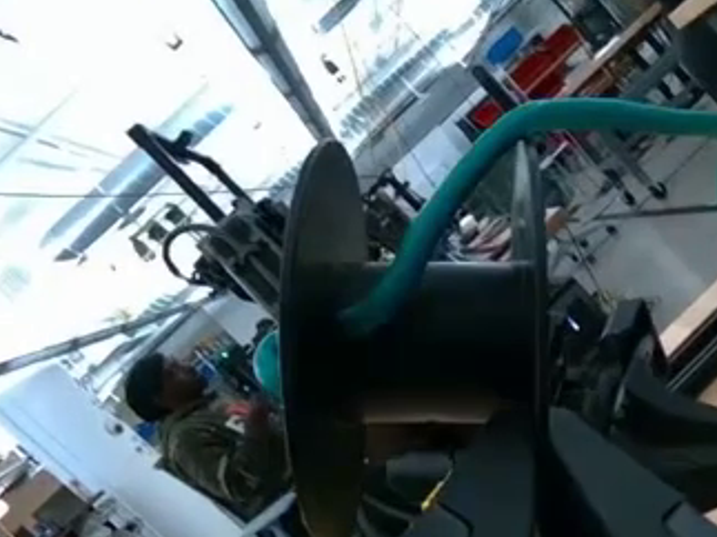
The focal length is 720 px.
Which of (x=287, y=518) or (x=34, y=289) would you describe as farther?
(x=34, y=289)

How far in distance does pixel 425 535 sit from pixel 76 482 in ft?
18.720

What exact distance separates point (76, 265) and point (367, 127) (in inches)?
86.88

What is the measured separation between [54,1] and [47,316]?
2.407 meters

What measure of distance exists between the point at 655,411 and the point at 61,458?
552.2 cm

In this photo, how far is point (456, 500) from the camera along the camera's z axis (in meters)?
0.069

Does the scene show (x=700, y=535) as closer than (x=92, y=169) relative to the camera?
Yes

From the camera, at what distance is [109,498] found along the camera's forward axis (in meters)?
5.265

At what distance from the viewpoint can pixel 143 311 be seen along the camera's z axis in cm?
531.6

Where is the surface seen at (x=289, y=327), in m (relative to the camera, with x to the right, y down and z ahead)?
(-0.009, 0.009, 0.107)

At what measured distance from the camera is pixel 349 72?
5.178 meters

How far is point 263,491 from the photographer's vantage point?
2.573 meters

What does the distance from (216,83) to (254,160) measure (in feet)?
1.804

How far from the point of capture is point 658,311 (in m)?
2.986

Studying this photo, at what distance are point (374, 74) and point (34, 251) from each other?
2.555m

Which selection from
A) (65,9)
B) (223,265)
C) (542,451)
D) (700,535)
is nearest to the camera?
(700,535)

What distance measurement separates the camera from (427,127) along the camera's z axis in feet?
17.256

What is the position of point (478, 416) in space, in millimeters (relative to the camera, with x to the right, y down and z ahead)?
(20, 24, 116)

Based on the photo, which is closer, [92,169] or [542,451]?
[542,451]

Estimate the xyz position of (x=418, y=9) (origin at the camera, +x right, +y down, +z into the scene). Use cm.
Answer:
(45.1, -184.4, 520.9)

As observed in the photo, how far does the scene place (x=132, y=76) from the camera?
4366 mm

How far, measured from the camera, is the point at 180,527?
17.545ft

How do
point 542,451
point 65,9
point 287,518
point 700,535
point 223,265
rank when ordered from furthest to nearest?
point 65,9 > point 287,518 > point 223,265 > point 542,451 > point 700,535
